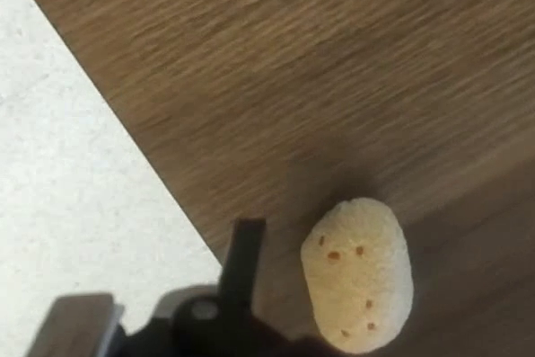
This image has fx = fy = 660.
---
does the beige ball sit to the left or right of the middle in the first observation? Right
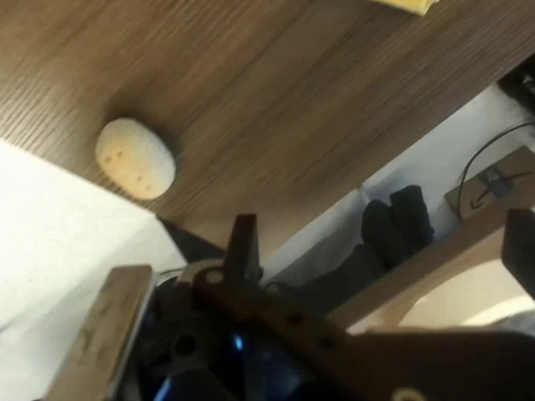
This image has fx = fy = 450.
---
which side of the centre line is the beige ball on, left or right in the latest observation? Left
